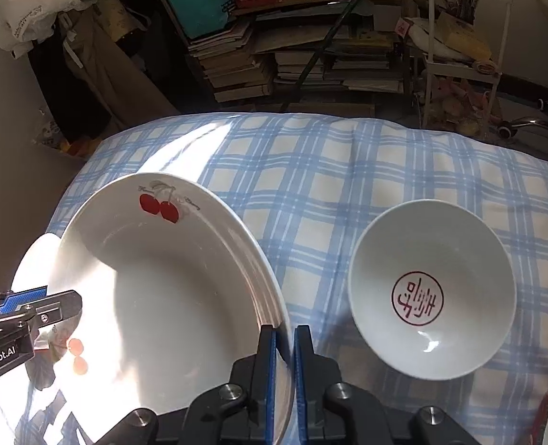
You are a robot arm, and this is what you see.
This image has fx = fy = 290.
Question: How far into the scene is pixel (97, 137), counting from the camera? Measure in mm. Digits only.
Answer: 928

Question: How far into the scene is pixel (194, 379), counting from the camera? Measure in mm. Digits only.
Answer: 140

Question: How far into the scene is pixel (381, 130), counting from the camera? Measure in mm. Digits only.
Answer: 305

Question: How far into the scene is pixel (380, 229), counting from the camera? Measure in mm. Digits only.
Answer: 177

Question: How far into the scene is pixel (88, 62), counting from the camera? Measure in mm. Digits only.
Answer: 717

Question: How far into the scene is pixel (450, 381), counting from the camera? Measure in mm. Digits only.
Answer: 155

